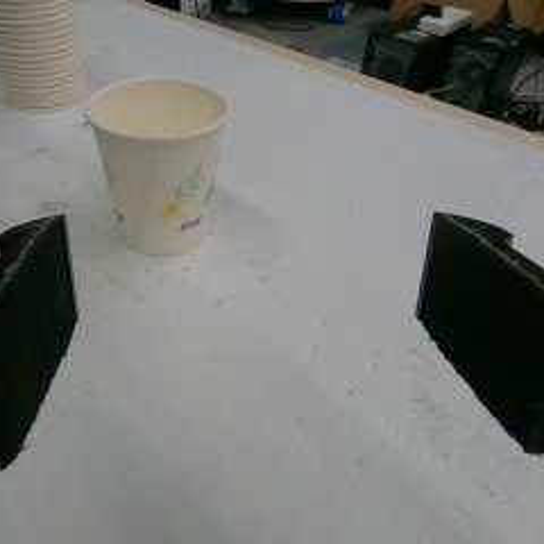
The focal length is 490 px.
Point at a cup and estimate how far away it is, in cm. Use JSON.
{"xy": [159, 164], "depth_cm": 23.7}
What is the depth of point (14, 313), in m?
0.080
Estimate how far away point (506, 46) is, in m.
1.469
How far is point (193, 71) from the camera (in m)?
0.494
